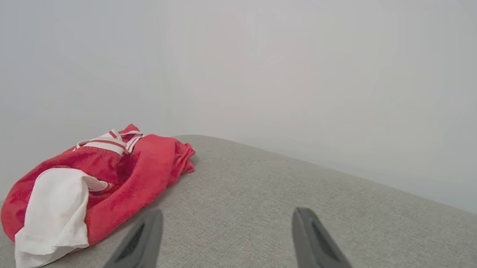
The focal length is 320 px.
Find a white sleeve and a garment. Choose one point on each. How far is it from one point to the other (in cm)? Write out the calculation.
White sleeve: at (52, 236), depth ≈ 29.2 cm
Garment: at (88, 187), depth ≈ 33.2 cm
Difference in the image plane ≈ 4.6 cm
Depth difference = 33.2 - 29.2 = 4.0 cm
Total distance = √(difference in the image plane² + depth difference²) = √(4.6² + 4.0²) = 6.1 cm
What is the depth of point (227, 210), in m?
0.347
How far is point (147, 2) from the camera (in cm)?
75.4
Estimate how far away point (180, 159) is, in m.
0.425
